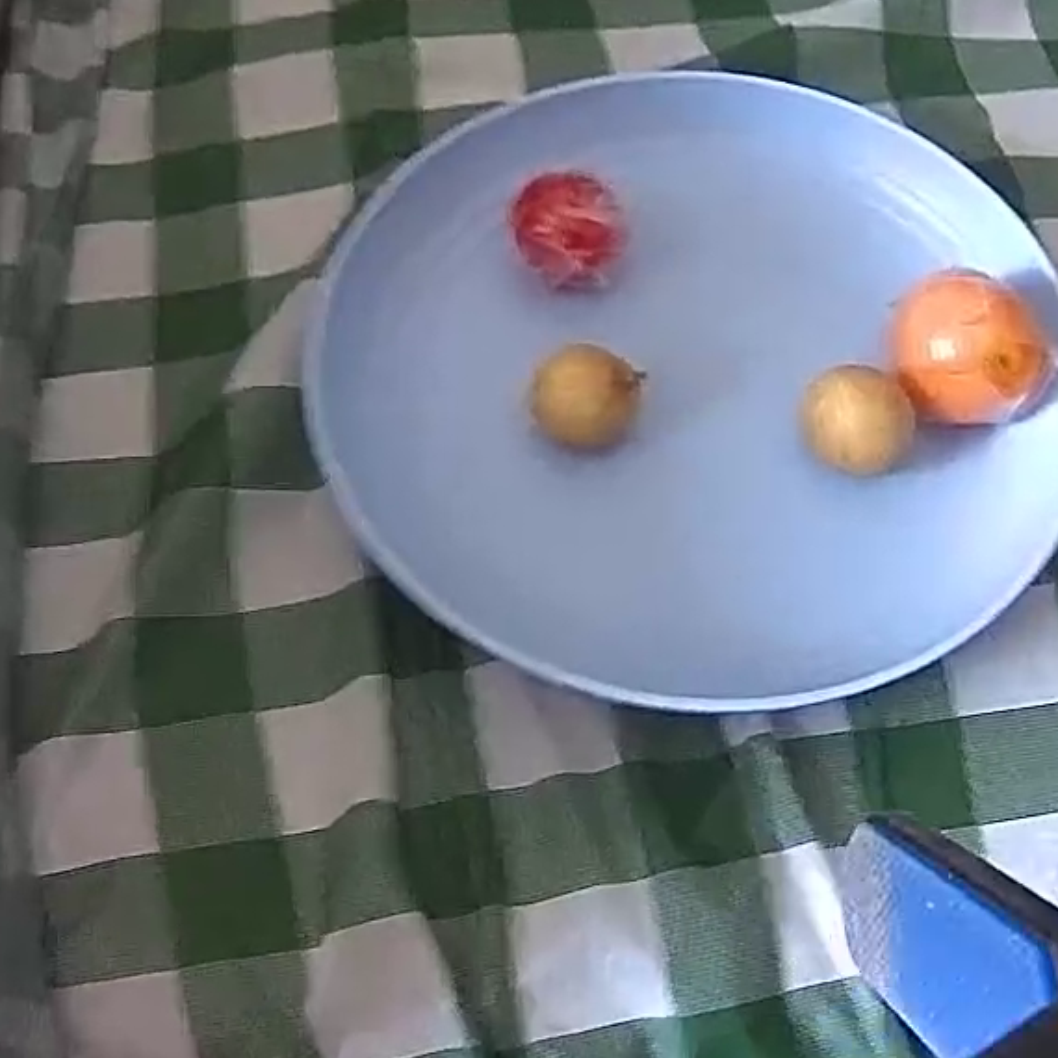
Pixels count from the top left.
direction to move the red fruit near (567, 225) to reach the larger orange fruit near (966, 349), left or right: right
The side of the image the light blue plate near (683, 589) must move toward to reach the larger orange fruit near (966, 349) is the right.
